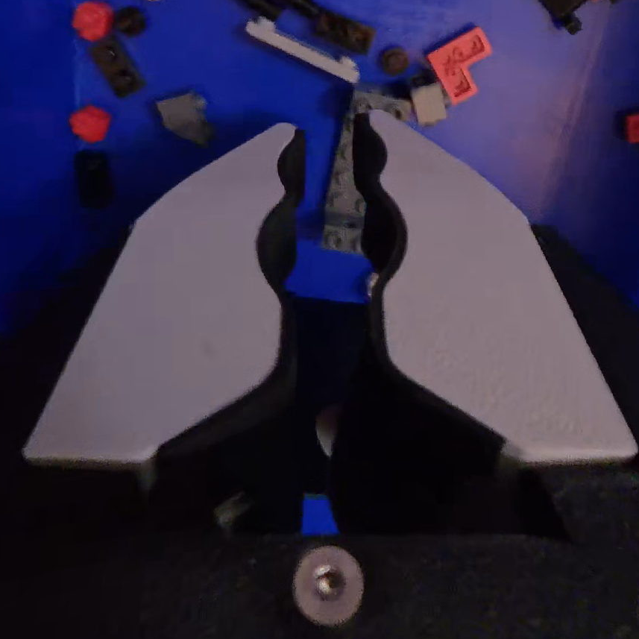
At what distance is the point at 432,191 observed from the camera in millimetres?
99

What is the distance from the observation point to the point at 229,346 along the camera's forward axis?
0.079 meters

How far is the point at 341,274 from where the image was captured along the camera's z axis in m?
0.193

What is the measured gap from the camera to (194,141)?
0.169 meters

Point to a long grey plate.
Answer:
[344,191]

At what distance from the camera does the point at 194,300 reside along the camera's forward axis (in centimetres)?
8.4
